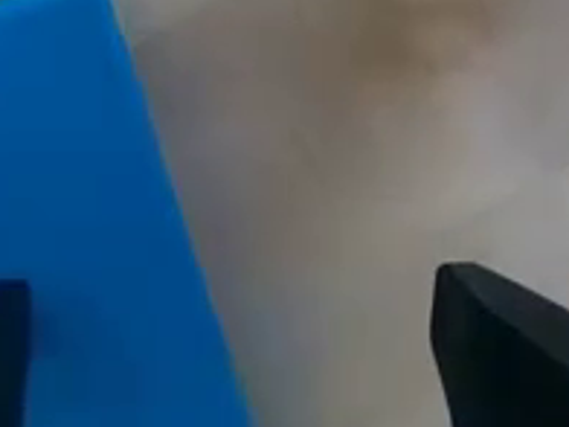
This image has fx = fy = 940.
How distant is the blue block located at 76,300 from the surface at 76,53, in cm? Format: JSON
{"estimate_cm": 2.9}

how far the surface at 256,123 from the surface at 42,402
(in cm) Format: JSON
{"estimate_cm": 4.4}

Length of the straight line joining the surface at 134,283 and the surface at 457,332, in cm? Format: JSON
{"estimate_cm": 3.5}

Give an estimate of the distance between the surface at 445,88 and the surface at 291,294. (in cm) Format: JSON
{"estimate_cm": 3.5}

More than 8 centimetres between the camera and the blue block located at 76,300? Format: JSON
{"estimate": true}

